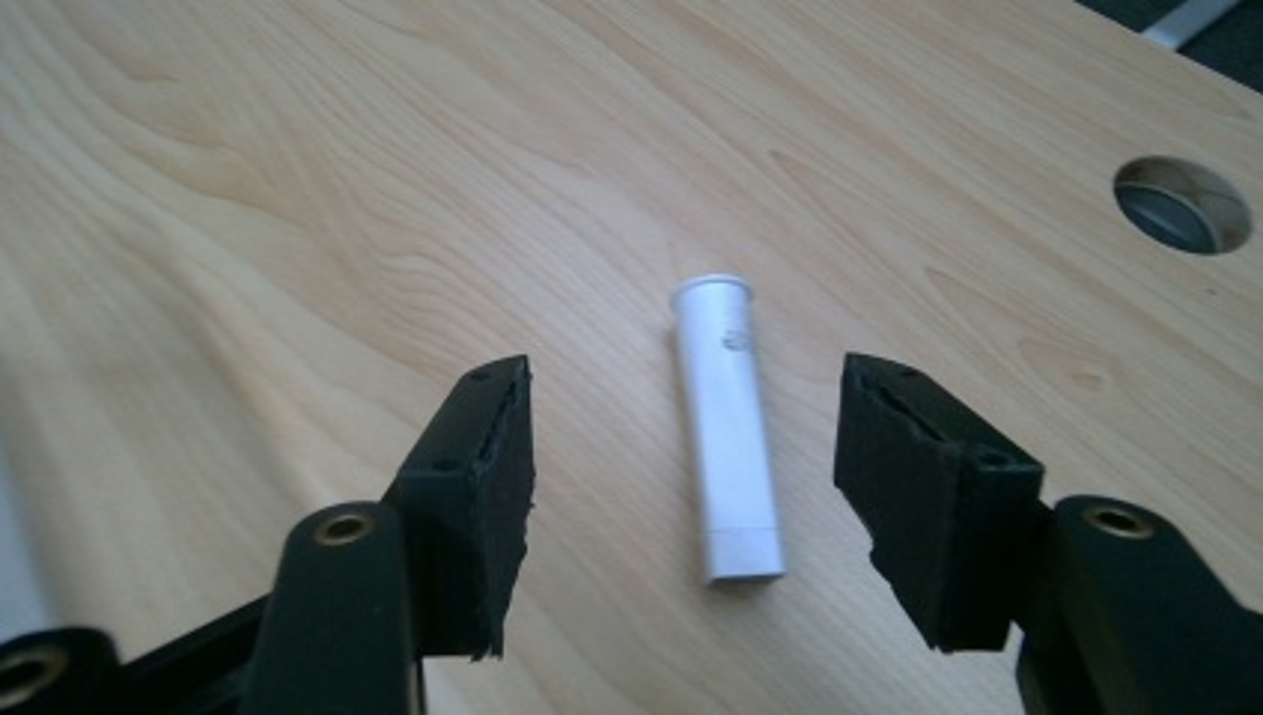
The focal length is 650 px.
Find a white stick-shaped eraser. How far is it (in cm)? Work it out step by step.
Position in the image: (713, 299)
Edge pixels: (708, 275), (746, 576)
Apparent size = sqrt((746 - 708)**2 + (576 - 275)**2) = 303 px
Actual size ~ 8.8 cm
Distance = focal length * actual size / apparent size = 650 * 8.8 / 303 = 18.9 cm
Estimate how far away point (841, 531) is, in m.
0.19
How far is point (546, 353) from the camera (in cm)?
21.4
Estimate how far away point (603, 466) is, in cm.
19.6
